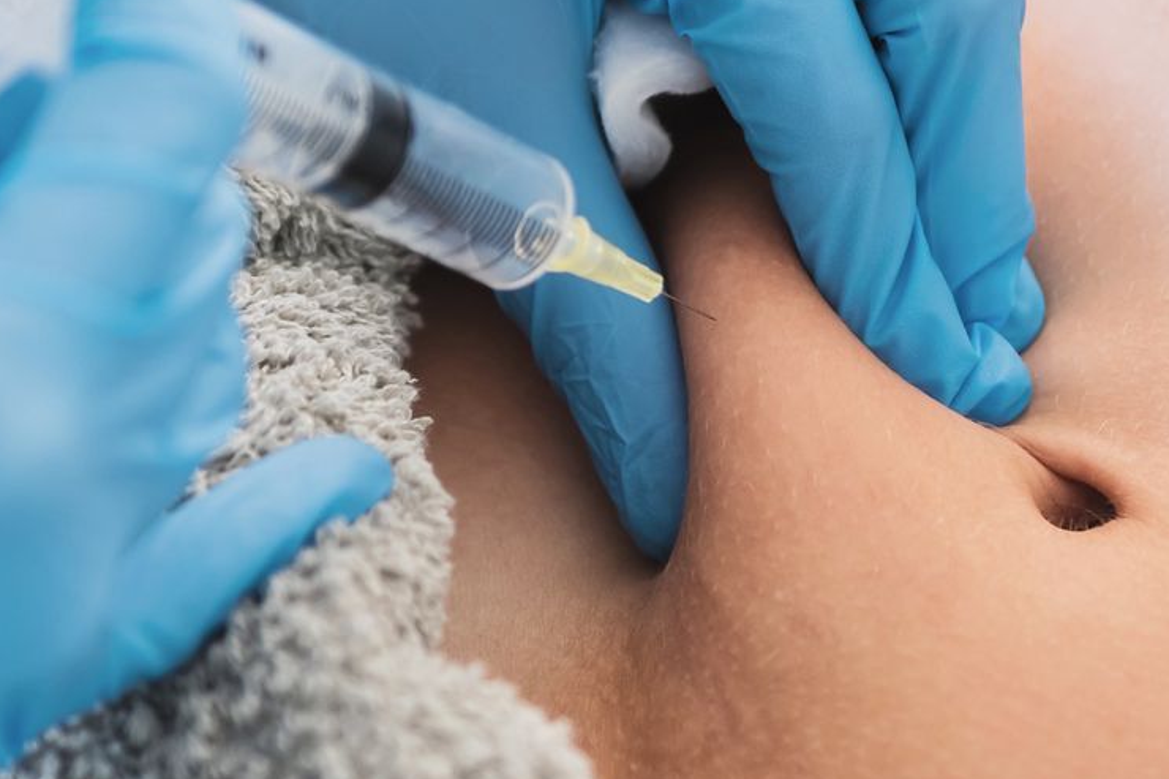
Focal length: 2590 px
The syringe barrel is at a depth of 12.4 inches.
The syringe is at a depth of 12.2 inches.
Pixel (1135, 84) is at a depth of 15.3 inches.
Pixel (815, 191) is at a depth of 13.9 inches.
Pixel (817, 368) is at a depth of 13.6 inches.
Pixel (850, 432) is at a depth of 13.3 inches.
